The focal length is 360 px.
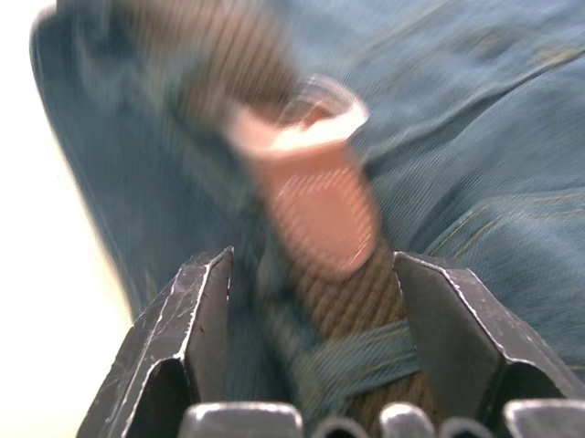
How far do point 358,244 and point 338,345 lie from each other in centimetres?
2.8

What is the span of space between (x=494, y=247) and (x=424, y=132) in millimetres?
52

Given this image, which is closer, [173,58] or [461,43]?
[173,58]

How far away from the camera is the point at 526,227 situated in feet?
0.36

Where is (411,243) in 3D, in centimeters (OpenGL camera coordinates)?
(4.0, -0.9, -11.8)

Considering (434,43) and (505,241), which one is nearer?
(505,241)

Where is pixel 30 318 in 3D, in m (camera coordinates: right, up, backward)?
(-0.079, -0.031, -0.107)

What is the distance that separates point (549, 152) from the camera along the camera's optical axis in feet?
0.43

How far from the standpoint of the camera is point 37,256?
119 mm

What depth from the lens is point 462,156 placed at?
0.13 metres

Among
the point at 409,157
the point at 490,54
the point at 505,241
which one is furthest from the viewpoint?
the point at 490,54

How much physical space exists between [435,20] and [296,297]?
171mm

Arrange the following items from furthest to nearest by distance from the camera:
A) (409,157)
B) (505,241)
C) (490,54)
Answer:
(490,54), (409,157), (505,241)

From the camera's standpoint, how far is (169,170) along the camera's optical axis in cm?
11.5

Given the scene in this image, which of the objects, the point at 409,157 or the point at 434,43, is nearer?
the point at 409,157

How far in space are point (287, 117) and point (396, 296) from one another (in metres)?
0.06

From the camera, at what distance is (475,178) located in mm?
128

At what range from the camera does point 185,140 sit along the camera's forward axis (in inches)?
4.50

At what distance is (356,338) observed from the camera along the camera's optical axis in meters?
0.10

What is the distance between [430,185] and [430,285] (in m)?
0.06

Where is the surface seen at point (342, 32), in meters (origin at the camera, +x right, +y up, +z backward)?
(0.028, 0.098, -0.190)

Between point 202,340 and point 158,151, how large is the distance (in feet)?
0.24

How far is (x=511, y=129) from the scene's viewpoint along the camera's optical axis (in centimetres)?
13.8
